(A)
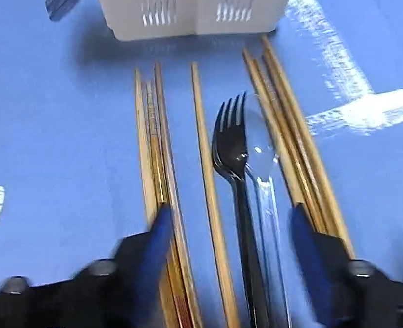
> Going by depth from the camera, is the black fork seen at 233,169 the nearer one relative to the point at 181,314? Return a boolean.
false
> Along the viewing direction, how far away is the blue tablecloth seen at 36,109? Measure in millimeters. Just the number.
203
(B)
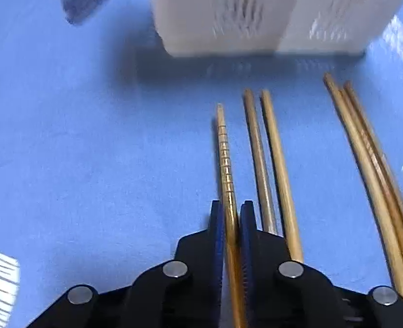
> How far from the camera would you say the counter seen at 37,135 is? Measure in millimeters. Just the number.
152
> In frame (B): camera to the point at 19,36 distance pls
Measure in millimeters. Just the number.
175
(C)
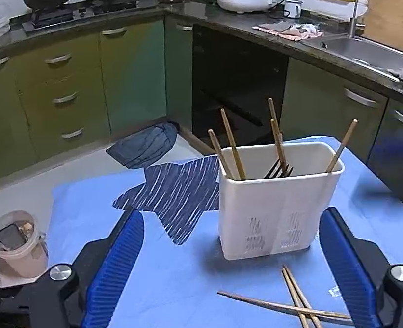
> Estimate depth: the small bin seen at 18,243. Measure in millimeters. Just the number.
1042
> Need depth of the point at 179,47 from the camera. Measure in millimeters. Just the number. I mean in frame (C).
1560
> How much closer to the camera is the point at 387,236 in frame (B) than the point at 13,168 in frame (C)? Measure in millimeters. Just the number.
1343
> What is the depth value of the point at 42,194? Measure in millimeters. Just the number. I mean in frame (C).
1484
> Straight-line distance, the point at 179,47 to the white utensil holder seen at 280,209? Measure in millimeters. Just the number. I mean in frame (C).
1411
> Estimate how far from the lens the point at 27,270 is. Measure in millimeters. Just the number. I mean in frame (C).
1057
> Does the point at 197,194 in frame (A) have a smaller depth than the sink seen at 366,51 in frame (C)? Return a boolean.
true
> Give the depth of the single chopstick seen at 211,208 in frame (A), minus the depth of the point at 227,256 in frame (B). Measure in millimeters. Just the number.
49
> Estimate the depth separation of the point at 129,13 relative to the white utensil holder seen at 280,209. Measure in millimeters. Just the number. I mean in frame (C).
1108
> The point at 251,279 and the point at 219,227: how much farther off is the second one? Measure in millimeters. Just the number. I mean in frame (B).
25
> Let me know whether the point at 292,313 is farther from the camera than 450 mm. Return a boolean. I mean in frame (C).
false
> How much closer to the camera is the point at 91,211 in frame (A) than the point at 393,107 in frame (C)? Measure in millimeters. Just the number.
570
